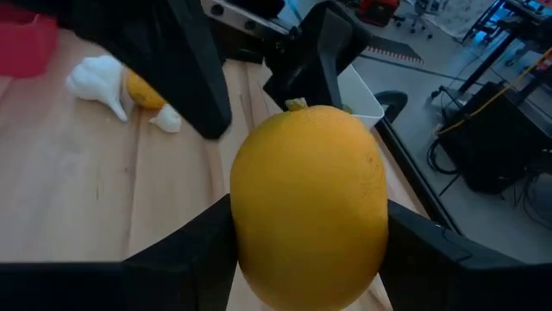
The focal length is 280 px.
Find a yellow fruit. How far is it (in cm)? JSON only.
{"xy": [309, 195], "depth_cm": 7.4}
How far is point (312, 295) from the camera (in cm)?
7.9
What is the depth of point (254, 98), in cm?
44.9
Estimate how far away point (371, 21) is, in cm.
375.4
